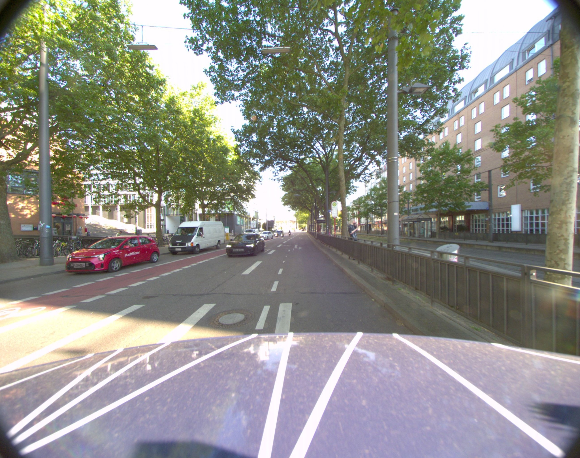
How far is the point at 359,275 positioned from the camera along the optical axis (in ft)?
21.6

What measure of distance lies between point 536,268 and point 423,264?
883 cm

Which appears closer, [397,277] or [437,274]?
[437,274]

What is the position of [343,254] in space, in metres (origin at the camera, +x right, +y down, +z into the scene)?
(2.61, 1.15, 10.11)

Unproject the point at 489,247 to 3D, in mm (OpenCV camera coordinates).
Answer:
(14073, 1126, 14453)

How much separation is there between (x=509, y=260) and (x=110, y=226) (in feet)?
232

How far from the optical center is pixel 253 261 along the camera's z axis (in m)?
10.7

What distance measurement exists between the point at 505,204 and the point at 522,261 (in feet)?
89.4

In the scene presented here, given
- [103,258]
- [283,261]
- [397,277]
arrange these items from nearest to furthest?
[397,277], [103,258], [283,261]

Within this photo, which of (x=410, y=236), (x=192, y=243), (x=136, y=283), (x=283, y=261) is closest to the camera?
(x=136, y=283)

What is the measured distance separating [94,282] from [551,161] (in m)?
25.7

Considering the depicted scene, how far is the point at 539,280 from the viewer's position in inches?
261

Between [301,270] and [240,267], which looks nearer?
[301,270]

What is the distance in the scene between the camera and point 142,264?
35.8ft

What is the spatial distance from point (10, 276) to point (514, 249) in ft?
82.6

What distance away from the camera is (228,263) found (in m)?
10.7

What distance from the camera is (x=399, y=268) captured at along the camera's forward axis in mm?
4542

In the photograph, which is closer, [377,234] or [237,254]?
[237,254]

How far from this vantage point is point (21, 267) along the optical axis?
974 cm

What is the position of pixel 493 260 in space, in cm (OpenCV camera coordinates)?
(1031, 150, 1035)

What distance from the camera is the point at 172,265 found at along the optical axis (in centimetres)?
1050

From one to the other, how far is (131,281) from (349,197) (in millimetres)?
39704

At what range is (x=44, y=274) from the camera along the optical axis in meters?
8.36
